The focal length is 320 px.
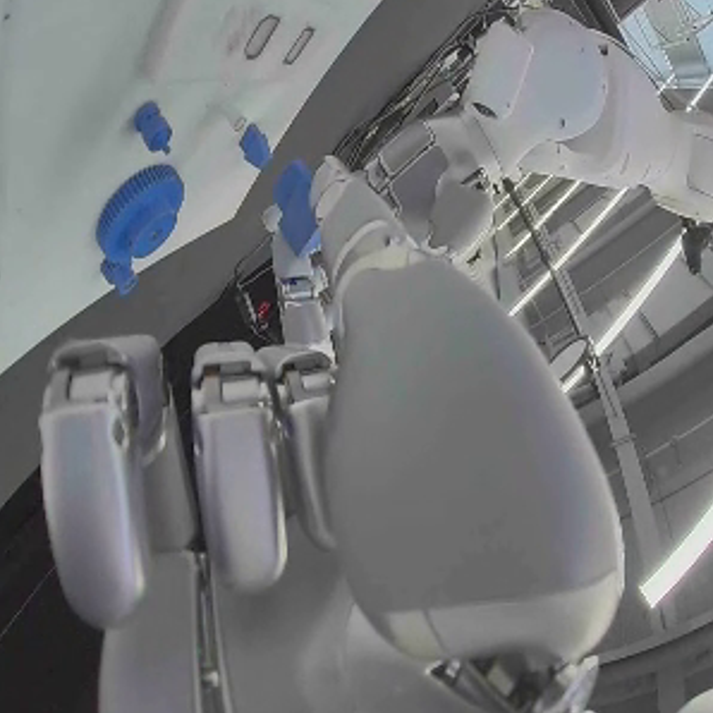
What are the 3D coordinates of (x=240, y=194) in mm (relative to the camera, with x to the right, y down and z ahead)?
(-117, -126, 293)

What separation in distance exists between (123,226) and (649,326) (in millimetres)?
4162

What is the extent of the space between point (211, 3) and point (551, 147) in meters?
0.251

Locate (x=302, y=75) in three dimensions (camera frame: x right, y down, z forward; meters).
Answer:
(-0.042, -0.161, 0.195)

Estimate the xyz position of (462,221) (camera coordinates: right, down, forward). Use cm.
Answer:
(7.7, -7.8, 21.7)

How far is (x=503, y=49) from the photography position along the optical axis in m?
0.146

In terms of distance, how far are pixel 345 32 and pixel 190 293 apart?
362 millimetres

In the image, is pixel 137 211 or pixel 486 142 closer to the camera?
pixel 137 211

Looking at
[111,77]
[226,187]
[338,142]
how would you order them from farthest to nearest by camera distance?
[338,142] → [226,187] → [111,77]

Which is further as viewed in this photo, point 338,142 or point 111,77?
point 338,142

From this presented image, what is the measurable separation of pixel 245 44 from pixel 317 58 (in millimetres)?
86

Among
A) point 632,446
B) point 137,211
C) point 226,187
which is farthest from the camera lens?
point 632,446

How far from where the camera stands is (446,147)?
22.7 cm

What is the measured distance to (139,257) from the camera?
0.175 m

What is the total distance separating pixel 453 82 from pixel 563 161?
1.300 feet

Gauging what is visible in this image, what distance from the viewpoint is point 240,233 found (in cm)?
41.9

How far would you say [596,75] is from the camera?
15.2cm

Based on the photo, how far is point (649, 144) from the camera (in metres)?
0.192

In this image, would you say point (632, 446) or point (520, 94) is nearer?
point (520, 94)

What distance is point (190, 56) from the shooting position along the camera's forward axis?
0.102 m

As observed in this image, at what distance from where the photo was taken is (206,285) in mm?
489

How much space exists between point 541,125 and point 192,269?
1.270 feet

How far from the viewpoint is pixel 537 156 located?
0.218 meters
